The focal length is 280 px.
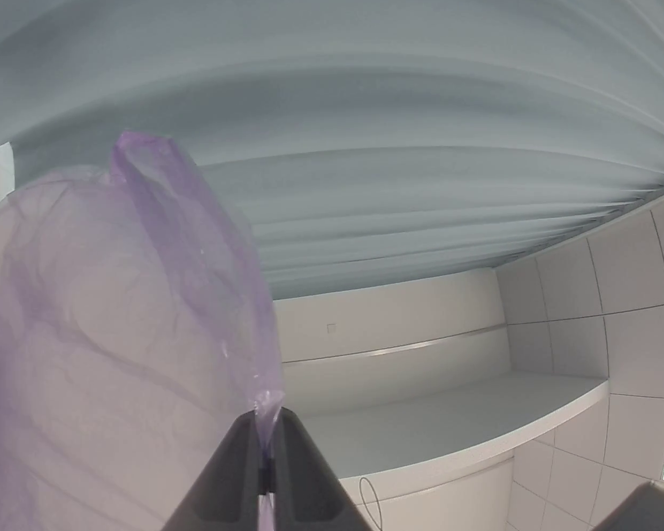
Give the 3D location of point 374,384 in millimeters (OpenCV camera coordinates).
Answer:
(405, 1031, 2362)

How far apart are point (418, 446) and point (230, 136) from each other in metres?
1.834

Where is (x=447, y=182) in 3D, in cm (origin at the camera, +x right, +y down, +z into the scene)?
(32.4, -22.4, 75.3)

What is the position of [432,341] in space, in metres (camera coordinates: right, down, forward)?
(0.923, 0.668, 2.474)

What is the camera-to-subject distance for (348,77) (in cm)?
39.3

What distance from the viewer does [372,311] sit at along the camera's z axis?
242.2 cm

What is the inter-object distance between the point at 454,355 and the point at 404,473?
1.402 meters

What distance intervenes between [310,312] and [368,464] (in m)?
1.255

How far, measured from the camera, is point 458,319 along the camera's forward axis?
2536 millimetres

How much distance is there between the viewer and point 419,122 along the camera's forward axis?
0.466 meters

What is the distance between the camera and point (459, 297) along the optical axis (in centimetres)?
256.5

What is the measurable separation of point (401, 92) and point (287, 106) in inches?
7.75

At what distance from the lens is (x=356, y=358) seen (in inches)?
93.10

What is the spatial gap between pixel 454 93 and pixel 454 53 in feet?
0.598

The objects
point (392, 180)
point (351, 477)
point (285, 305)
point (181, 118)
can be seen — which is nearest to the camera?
point (181, 118)

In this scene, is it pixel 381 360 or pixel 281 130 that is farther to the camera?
pixel 381 360

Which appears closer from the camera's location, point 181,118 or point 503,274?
point 181,118

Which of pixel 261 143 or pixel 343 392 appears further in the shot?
pixel 343 392

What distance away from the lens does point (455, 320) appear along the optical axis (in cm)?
253.1

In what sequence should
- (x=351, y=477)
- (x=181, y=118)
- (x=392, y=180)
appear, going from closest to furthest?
(x=181, y=118)
(x=392, y=180)
(x=351, y=477)

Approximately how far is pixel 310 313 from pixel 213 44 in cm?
219.8

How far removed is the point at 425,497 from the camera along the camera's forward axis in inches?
85.64

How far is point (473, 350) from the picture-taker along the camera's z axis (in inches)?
98.99
